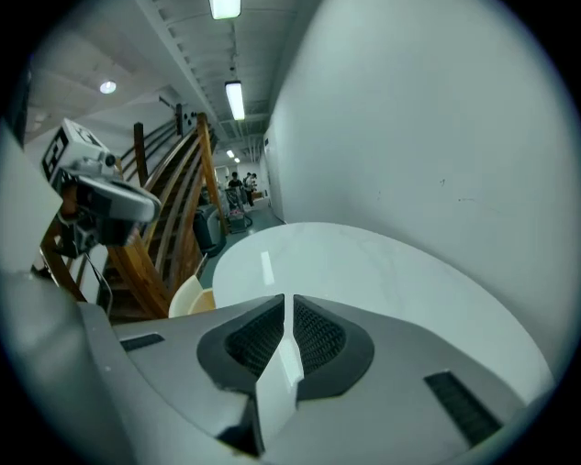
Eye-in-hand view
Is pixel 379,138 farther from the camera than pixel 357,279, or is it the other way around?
pixel 379,138
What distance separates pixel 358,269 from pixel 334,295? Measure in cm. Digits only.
10.9
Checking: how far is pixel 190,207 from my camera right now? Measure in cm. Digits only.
151.4
